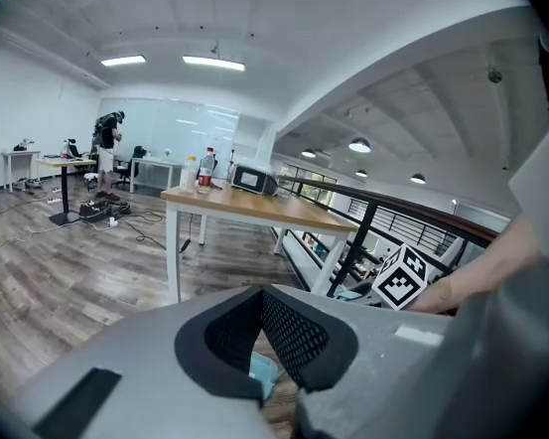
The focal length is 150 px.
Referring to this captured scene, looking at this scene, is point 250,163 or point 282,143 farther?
point 282,143

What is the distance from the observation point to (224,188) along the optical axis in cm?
100.6

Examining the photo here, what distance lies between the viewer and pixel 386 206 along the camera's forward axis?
0.864m

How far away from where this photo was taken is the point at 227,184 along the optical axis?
119.7cm

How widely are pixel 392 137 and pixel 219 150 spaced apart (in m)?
5.721

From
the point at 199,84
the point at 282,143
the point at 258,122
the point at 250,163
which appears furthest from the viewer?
the point at 282,143

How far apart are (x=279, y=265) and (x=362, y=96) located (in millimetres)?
4261

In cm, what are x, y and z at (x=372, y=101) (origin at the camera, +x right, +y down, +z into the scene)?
(255.0, -290.7, 281.3)

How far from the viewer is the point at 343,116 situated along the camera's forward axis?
4.007m

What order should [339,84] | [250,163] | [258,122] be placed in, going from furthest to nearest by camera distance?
[258,122] > [339,84] > [250,163]

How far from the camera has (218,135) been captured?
132.44 inches

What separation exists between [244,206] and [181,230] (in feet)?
5.072

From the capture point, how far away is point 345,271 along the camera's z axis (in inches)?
45.67

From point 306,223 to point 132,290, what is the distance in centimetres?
123.6

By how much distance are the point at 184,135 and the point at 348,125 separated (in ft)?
17.250

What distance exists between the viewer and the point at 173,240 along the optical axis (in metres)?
0.629

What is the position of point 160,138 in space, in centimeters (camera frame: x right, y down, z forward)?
(-290.8, -205.7, 291.3)

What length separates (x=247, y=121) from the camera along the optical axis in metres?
3.929

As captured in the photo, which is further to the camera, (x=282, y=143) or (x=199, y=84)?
(x=282, y=143)

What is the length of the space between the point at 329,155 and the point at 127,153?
746.6 centimetres

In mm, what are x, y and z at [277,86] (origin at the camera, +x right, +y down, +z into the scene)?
(137, -3492, 3138)

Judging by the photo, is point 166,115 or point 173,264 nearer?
point 173,264

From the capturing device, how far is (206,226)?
6.884 feet
